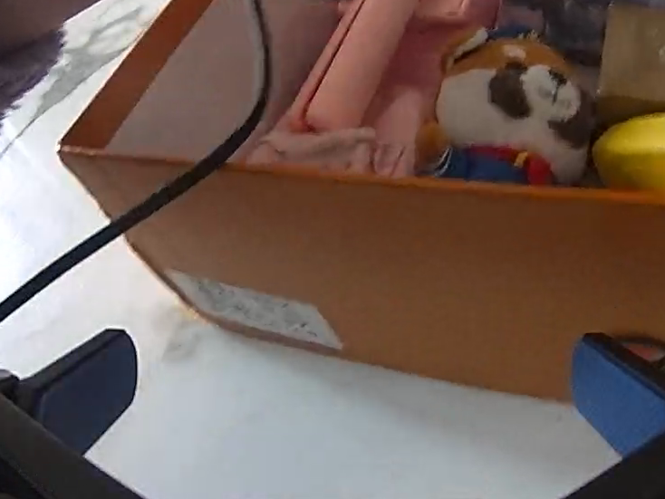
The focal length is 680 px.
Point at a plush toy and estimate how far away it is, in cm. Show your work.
Position in the image: (511, 115)
Edges: (436, 100), (594, 111)
Apparent size = √((594 − 436)² + (111 − 100)²) = 158 px
True size ≈ 5.7 cm
Distance = focal length × true size ÷ apparent size = 680 × 5.7 ÷ 158 = 24.5 cm
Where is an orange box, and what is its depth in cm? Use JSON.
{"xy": [460, 283], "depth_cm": 16.6}
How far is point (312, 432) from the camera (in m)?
0.225
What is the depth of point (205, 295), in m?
0.238
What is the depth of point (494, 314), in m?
0.173
